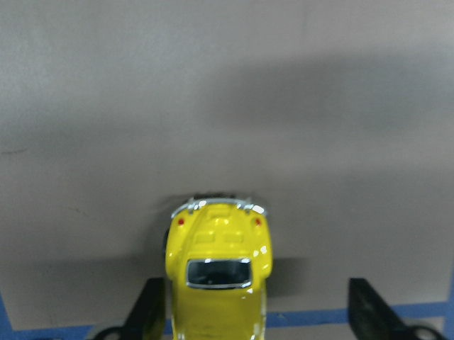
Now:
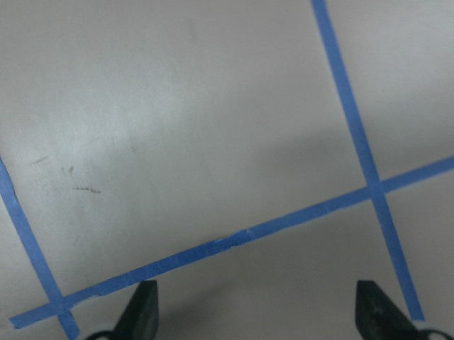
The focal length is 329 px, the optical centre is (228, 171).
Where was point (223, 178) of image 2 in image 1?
hidden
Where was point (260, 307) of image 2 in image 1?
out of view
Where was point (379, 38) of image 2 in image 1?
out of view
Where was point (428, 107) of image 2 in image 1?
out of view
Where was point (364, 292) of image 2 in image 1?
on the gripper
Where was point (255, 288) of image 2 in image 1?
out of view
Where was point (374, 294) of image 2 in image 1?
on the gripper
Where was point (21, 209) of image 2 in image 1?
out of view
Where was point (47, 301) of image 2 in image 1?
out of view
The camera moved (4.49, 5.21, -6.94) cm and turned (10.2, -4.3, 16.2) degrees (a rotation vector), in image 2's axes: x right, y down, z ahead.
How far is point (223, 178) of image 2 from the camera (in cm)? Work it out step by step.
Match in image 1: hidden, so can't triangulate
Estimated depth: about 22.9 cm
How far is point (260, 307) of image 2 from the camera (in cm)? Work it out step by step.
Match in image 1: out of view, so can't triangulate
Estimated depth: about 23.9 cm
